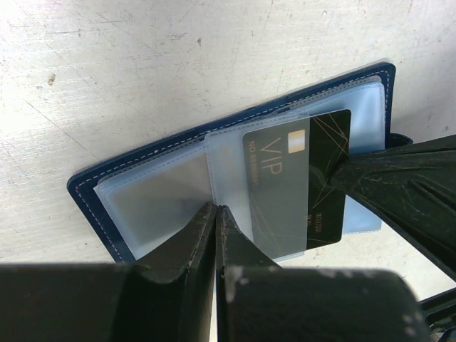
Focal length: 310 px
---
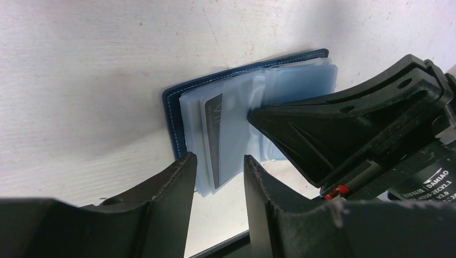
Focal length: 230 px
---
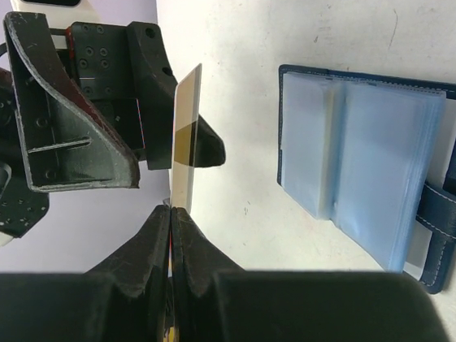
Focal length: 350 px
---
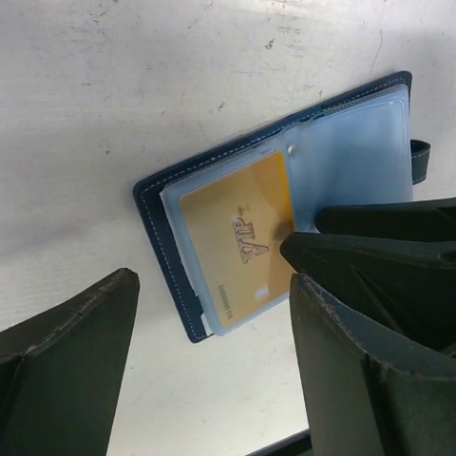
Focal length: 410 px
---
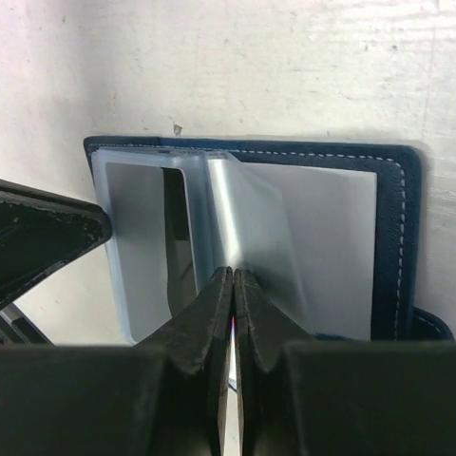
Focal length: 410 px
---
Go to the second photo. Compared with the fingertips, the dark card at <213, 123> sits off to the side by 0.5 centimeters to the left.
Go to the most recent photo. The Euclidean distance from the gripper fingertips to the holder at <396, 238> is 6.3 centimeters.
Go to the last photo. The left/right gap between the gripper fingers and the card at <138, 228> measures 4.2 centimeters to the left.
